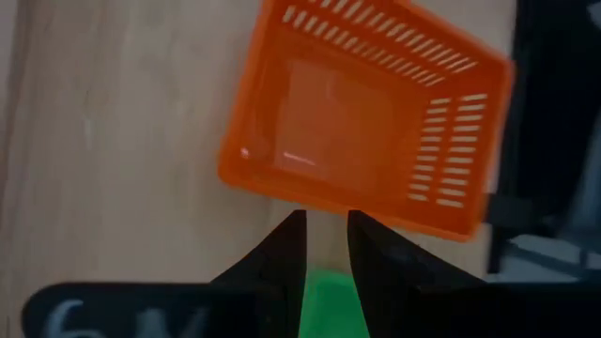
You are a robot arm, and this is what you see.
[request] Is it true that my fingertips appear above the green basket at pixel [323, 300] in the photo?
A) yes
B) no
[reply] A) yes
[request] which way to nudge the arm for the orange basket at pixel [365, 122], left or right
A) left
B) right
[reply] B) right
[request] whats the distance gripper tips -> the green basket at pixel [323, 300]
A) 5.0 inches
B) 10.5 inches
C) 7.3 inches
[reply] A) 5.0 inches
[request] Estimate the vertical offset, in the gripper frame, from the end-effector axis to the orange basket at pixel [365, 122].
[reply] 0.5 inches up
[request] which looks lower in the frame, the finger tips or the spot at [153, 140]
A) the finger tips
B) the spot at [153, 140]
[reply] A) the finger tips
